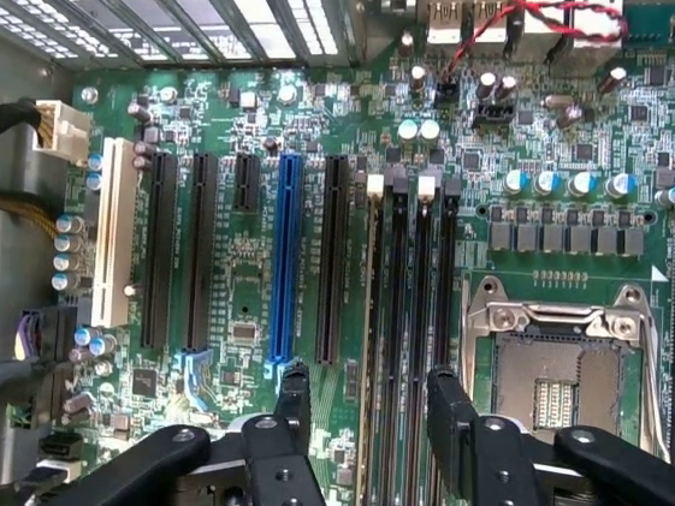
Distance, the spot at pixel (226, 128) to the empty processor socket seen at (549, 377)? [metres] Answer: Roughly 0.179 metres.
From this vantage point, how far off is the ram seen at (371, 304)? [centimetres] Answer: I'd say 20.6 centimetres.
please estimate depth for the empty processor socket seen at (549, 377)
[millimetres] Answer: Somewhere near 195 millimetres.
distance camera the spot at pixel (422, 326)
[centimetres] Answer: Depth: 20.2 centimetres.
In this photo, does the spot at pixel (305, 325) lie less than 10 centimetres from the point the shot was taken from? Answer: no
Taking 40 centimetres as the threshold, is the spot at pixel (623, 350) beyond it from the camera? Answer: no
